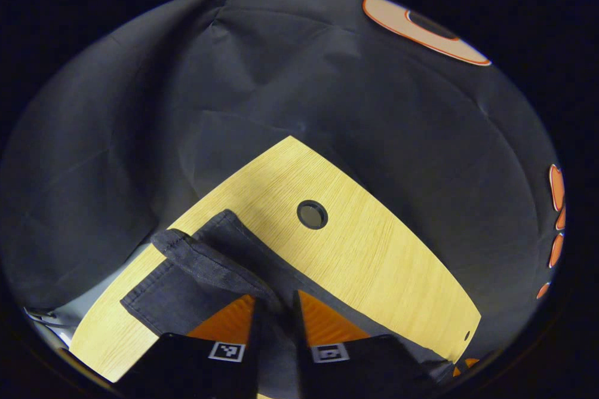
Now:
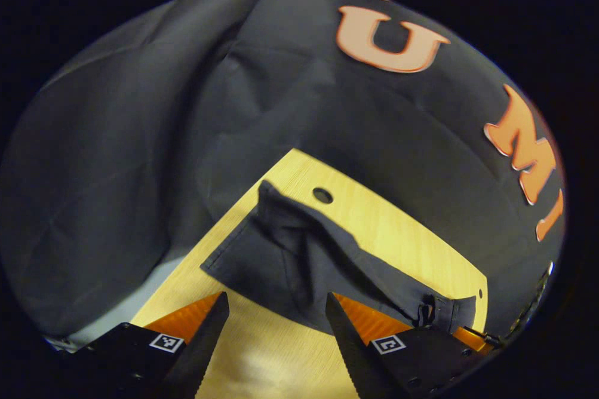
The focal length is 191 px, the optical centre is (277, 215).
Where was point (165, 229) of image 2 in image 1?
[147, 212]
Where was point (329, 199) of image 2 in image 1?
[322, 221]
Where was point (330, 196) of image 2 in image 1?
[325, 215]
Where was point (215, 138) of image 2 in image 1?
[200, 115]
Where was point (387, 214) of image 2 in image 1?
[397, 243]
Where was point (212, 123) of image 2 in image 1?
[196, 97]
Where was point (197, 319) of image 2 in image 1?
on the gripper
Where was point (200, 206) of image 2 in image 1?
[184, 191]
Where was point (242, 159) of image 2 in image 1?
[230, 141]
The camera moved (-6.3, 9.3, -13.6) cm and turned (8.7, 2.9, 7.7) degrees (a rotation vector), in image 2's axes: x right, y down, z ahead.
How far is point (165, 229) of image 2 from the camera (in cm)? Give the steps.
Match in image 1: (147, 212)
Lens distortion: too large to triangulate
Depth ≈ 79.3 cm
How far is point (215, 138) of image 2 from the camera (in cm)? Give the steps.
Match in image 1: (200, 115)
Lens distortion: too large to triangulate
Depth ≈ 62.4 cm
